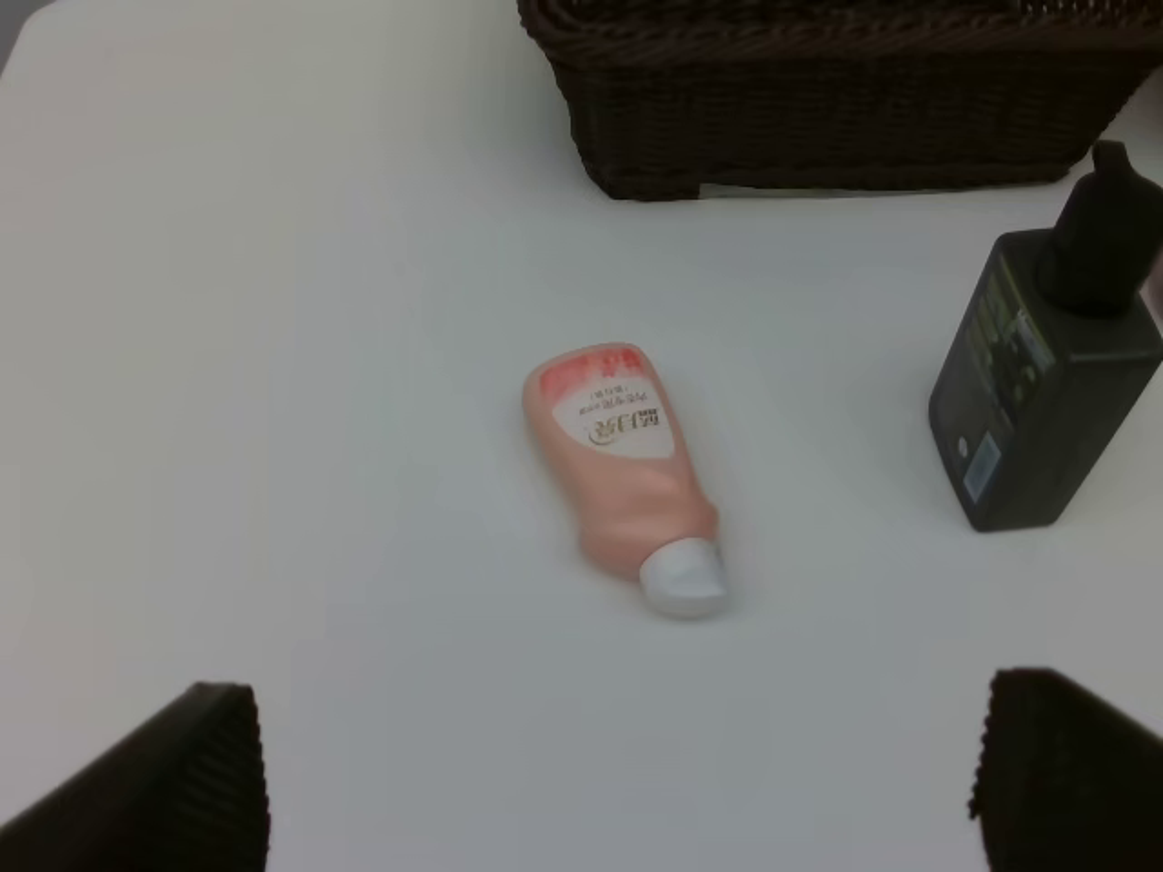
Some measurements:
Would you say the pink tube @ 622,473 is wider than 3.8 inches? no
